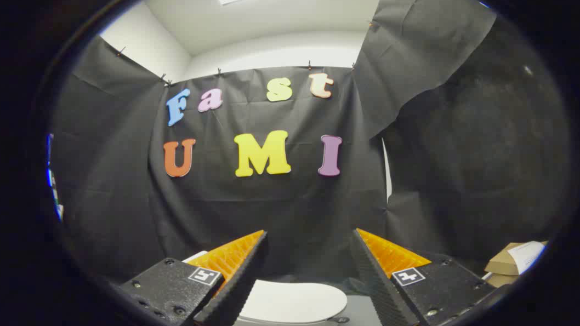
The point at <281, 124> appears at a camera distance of 120.7 cm.
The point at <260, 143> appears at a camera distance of 121.0 cm.
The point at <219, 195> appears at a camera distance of 121.2 cm.
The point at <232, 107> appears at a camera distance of 124.5 cm.
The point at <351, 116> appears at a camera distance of 115.0 cm.
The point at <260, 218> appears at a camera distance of 117.3 cm.
